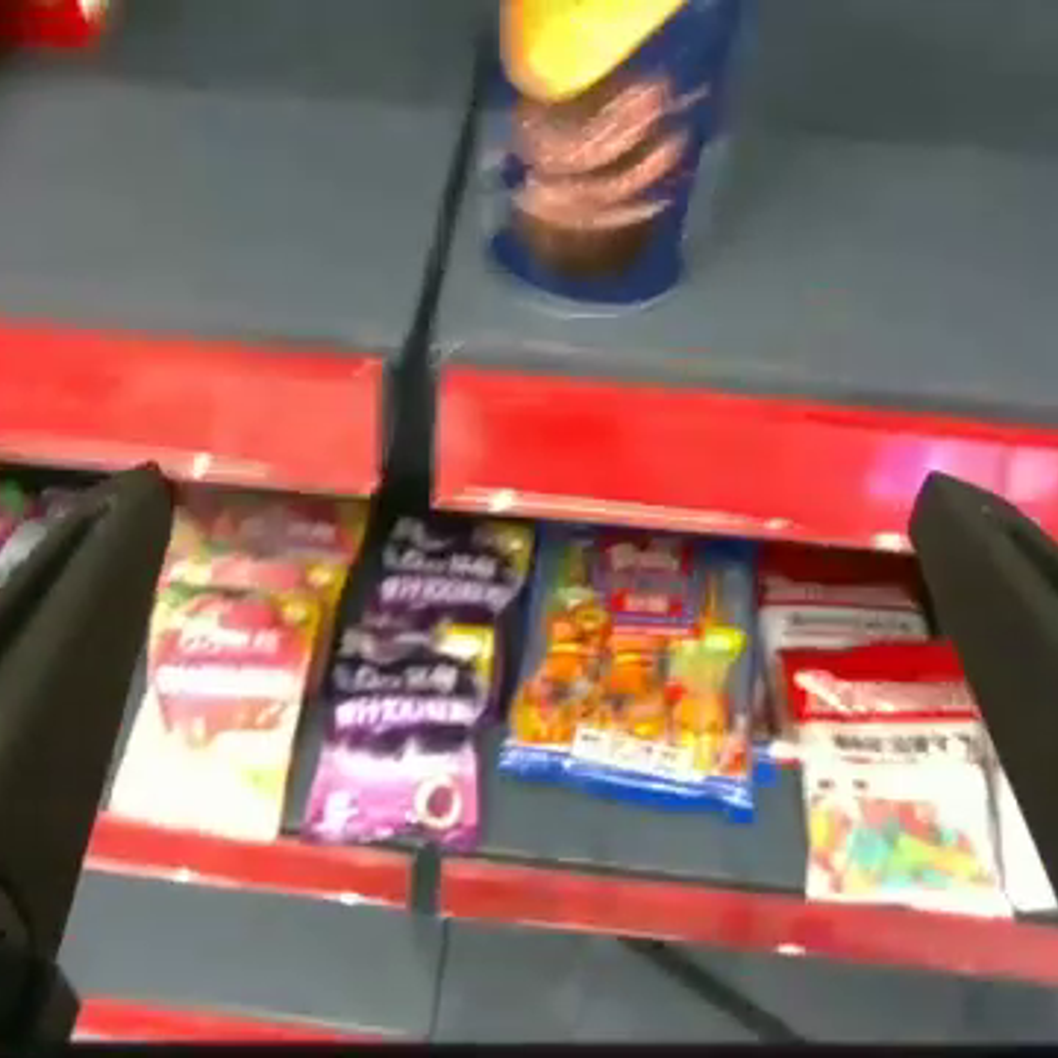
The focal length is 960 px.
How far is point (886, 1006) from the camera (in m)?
0.872
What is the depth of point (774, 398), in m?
0.265
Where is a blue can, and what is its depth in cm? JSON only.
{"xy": [609, 83], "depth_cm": 22.6}
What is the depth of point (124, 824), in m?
0.595
